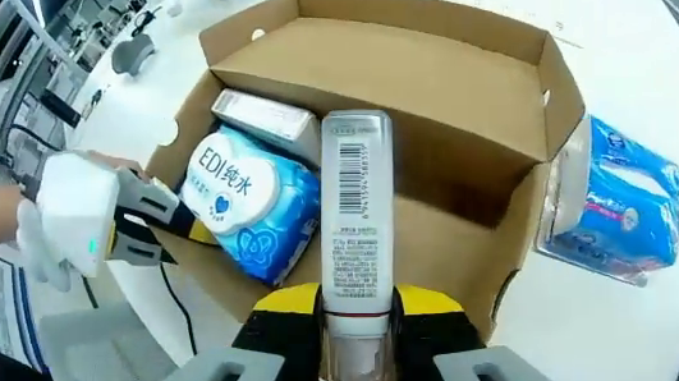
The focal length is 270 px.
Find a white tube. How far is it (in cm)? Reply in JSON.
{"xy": [358, 163], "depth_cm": 10.0}
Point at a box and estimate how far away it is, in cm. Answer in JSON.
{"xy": [475, 86], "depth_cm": 17.5}
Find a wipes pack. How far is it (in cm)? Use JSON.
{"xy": [256, 198], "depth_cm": 18.9}
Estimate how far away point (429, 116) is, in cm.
14.9
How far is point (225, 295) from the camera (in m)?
0.149
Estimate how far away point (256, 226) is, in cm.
18.9
